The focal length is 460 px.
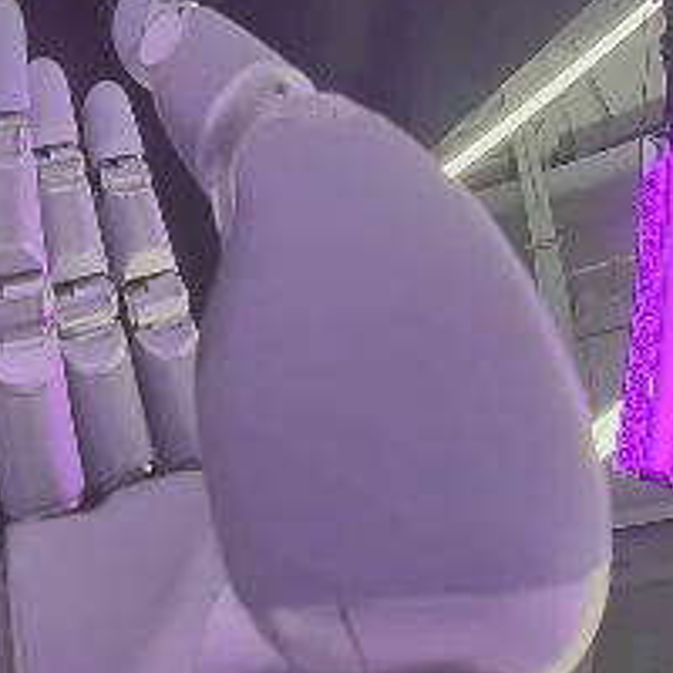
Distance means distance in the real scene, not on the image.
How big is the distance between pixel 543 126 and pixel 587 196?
0.507 meters

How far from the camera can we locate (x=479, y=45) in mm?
1066

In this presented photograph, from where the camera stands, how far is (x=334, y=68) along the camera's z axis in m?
1.018

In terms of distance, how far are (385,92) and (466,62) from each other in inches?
9.24

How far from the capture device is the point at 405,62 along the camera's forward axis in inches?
41.33

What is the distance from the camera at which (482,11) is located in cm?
99.8

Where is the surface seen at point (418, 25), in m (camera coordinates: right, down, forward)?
(0.222, -0.586, 0.984)

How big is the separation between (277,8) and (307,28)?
85 millimetres

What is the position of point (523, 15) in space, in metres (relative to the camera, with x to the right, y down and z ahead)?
(0.527, -0.640, 1.031)

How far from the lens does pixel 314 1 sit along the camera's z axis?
0.878 meters

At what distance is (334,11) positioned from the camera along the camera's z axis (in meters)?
0.907

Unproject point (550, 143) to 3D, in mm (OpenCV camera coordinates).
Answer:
(1452, -939, 2756)

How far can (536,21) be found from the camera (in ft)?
3.472

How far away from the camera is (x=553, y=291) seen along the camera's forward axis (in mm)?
2209

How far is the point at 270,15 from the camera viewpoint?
0.876 m
